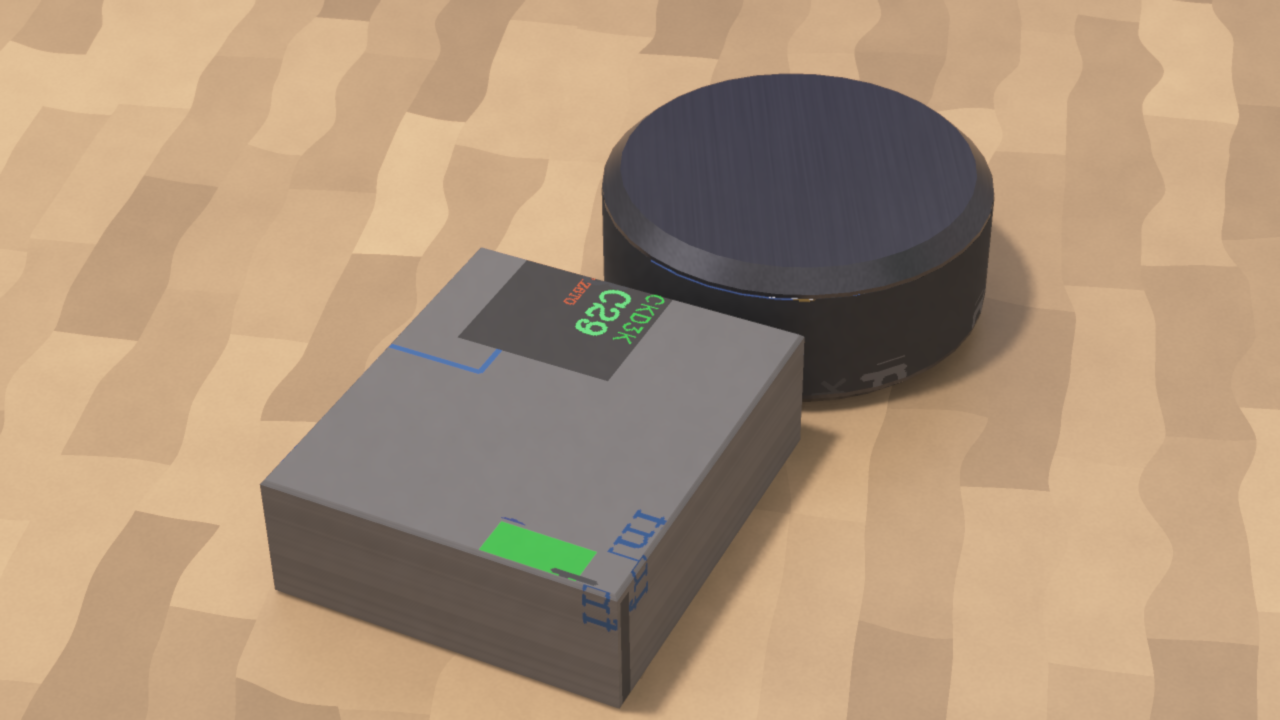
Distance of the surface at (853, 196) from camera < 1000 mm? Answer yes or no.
yes
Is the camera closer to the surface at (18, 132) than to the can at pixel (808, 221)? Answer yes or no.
no
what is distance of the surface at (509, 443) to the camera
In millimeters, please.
approximately 446 mm
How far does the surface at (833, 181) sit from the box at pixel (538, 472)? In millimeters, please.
approximately 107 mm
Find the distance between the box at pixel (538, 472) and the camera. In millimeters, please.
approximately 439 mm
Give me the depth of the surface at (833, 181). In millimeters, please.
approximately 504 mm
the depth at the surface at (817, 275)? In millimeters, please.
approximately 478 mm
